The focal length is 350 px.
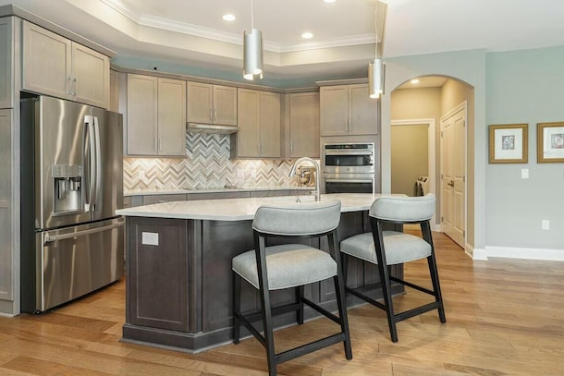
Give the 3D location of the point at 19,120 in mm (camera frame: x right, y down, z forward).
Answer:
(-2128, -548, 2851)

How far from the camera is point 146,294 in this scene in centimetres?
234

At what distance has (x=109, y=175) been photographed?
11.2 feet

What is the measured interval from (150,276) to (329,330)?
1.30 m

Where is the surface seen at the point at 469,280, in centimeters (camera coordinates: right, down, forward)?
(194, 96, 367)

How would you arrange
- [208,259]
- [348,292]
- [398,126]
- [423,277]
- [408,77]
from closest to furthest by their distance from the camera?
[208,259], [348,292], [423,277], [408,77], [398,126]

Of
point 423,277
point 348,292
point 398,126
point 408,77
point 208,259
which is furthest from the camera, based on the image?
point 398,126

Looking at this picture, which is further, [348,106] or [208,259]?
[348,106]

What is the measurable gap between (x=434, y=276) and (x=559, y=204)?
3.01m

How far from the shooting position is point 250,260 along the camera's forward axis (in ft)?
6.75

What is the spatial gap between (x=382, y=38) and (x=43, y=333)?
4459 mm

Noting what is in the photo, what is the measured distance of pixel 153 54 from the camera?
454 centimetres

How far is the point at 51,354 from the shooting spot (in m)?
2.22

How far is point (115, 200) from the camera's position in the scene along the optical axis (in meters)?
3.53

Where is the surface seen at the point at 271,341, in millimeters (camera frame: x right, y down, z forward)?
(-56, 810, 1857)

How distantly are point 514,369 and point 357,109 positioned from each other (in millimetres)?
3661

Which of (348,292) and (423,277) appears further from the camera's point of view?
(423,277)

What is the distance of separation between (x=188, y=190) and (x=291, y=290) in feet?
8.40

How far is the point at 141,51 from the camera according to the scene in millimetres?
4425

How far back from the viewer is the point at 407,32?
3.87 meters

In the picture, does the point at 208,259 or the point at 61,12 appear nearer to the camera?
the point at 208,259

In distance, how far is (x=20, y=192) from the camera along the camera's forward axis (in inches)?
113

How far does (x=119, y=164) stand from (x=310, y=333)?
250 cm
